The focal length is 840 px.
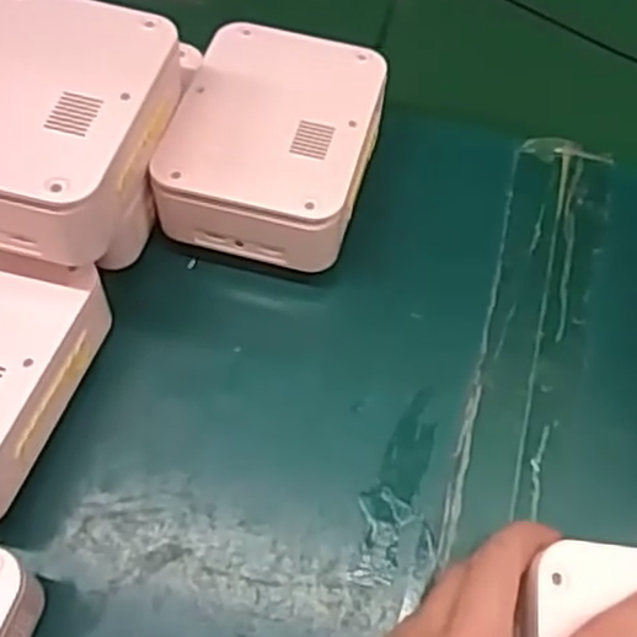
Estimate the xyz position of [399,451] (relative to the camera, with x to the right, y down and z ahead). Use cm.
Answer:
(4.0, 6.5, 41.7)

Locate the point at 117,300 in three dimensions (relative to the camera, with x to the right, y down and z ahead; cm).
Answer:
(-10.5, -1.0, 44.8)

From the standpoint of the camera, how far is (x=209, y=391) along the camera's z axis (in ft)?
1.42

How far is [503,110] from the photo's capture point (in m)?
0.50

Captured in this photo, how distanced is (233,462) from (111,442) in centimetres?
6.1

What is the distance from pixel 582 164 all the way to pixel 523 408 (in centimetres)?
15.3

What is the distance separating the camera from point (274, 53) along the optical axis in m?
0.45

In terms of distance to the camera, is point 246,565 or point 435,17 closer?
point 246,565

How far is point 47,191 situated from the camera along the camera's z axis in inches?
13.49

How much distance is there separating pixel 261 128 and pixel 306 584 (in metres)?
0.22

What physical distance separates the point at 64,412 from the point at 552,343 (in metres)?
0.25

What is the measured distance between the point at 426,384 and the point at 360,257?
0.08 m

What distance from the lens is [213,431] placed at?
1.389 feet

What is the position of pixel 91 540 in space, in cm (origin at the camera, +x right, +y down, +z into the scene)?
(-10.6, 10.3, 40.7)

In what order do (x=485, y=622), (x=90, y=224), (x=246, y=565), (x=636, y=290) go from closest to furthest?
(x=485, y=622) → (x=90, y=224) → (x=246, y=565) → (x=636, y=290)

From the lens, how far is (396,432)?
1.380 feet

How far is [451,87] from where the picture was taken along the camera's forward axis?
51.0cm

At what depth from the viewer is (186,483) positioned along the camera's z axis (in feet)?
1.36

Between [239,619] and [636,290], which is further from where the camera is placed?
[636,290]

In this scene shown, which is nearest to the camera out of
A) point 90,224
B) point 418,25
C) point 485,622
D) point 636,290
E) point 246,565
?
point 485,622

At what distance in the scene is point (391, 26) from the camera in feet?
1.76

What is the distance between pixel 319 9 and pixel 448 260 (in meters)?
0.21
